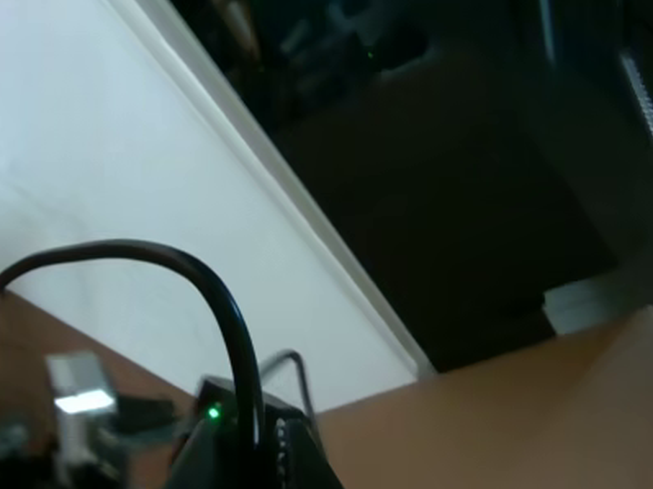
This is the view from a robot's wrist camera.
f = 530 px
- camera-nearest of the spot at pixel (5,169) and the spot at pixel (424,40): The spot at pixel (5,169).
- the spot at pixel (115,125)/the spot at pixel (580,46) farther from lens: The spot at pixel (580,46).
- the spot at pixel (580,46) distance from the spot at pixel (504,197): 23.4 centimeters.
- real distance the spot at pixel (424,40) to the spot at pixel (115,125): 34.1 centimeters.
